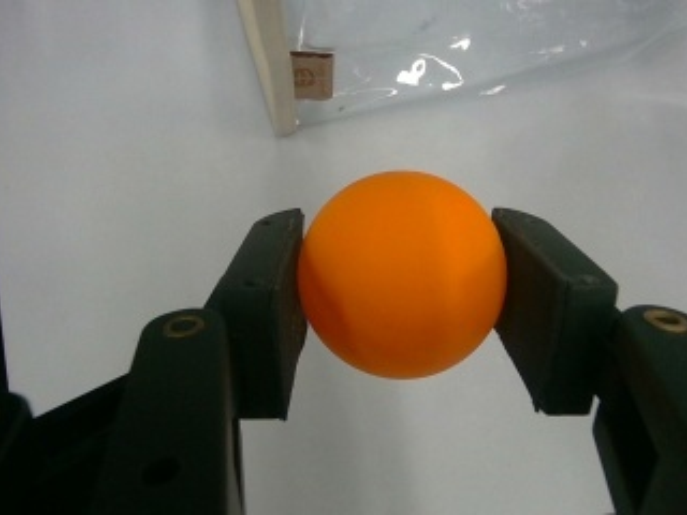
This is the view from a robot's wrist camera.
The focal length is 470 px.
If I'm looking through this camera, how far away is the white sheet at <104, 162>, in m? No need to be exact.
0.25
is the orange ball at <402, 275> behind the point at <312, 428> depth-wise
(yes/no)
no
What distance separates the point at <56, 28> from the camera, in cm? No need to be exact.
27
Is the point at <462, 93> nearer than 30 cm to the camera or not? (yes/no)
yes
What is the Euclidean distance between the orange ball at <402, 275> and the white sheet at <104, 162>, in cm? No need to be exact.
22
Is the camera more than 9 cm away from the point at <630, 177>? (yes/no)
yes
